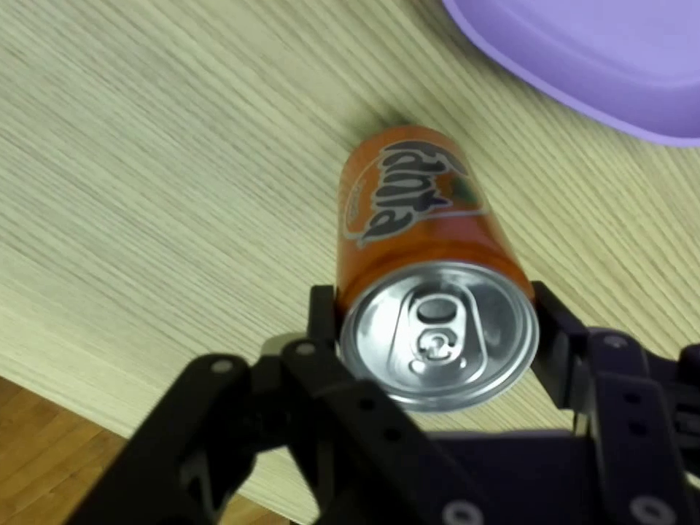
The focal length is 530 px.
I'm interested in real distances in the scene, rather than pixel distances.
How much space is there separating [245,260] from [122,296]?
7.3cm

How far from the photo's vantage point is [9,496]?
1587 millimetres

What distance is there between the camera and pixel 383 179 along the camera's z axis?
0.179 m

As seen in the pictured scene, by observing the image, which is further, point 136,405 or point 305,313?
point 136,405

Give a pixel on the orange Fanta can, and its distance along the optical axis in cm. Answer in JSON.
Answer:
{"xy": [431, 245], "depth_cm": 14.2}

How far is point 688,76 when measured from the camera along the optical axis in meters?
0.228

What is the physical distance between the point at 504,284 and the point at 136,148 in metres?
0.180

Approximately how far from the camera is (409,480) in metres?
0.075

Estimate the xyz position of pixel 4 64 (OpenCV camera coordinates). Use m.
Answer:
(-0.145, -0.083, 0.218)

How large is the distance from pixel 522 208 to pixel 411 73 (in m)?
0.089

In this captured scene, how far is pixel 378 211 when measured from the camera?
16.5cm

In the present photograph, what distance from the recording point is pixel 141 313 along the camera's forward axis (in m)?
0.295

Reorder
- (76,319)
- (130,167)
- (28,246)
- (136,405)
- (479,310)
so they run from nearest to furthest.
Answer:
1. (479,310)
2. (130,167)
3. (28,246)
4. (76,319)
5. (136,405)

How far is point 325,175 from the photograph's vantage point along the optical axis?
0.824ft

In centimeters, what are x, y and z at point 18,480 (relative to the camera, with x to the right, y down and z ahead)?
(-98.0, 64.6, 154.5)

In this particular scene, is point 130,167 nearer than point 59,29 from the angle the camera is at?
No

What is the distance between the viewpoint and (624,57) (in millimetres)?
223

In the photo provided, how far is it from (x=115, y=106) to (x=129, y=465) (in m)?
0.189
